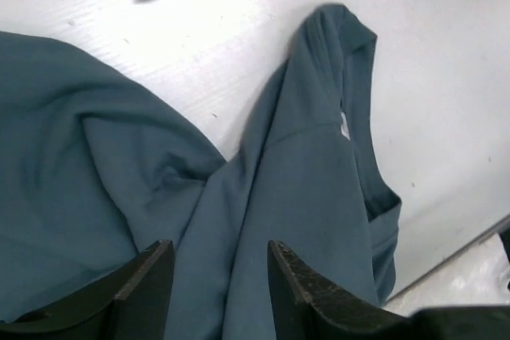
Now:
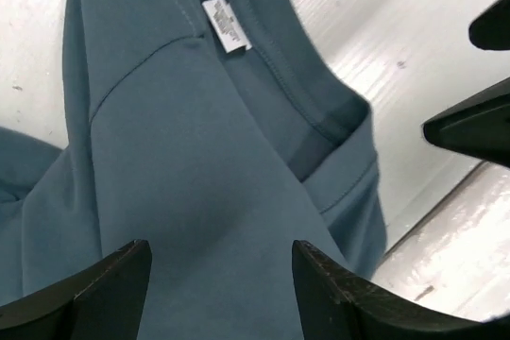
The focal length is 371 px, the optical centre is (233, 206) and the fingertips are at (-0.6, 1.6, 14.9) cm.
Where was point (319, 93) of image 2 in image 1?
[372, 183]
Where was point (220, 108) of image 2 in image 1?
[343, 172]
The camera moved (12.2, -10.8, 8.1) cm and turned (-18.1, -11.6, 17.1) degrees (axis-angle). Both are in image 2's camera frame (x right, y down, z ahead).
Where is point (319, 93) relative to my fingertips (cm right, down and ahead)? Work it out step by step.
In image 1: (372, 183)
Lens distortion: small
Without the rotation = (372, 183) rotated by (18.1, 11.6, -17.1) degrees = (449, -13)
Disparity in x = 449 - 319 = 130 px
Pixels from centre = 449 - 233 = 216 px
Depth = (focal length * move right - pixels from centre * move ahead) / disparity = (371 * 12.2 - 216 * 8.1) / 130 = (4526.2 - 1749.6) / 130 = 2776.6 / 130 = 21.4 cm
Right of the camera = (x - centre x) * depth / focal length = (319 - 233) * 21.4 / 371 = 5.0 cm
Down from the camera = (y - centre y) * depth / focal length = (93 - 206) * 21.4 / 371 = -6.5 cm
From the fingertips = (right, down, depth) - fingertips = (5.0, -6.5, 21.4) - (-0.6, 1.6, 14.9) = (5.6, -8.1, 6.5) cm
Between the fingers? no
